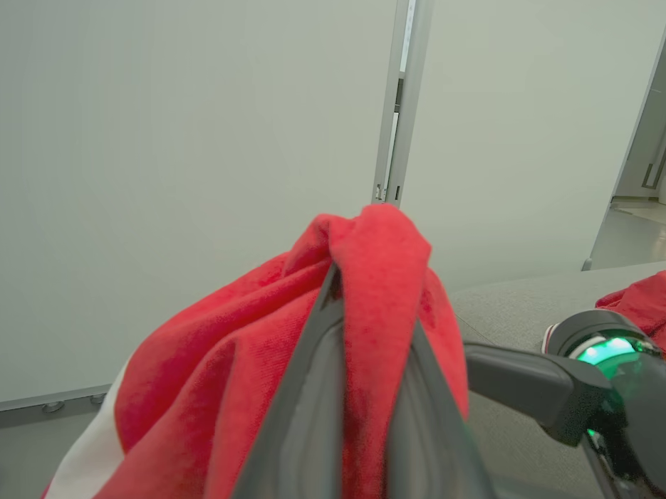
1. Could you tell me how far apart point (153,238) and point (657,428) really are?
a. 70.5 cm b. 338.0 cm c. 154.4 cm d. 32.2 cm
a. 70.5 cm
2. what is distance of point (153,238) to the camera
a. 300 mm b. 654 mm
b. 654 mm
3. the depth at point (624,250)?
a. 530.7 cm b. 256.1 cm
b. 256.1 cm
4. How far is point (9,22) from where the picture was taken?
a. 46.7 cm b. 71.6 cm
a. 46.7 cm
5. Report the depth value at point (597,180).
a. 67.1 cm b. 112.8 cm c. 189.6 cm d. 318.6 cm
b. 112.8 cm
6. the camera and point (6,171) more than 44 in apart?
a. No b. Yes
a. No
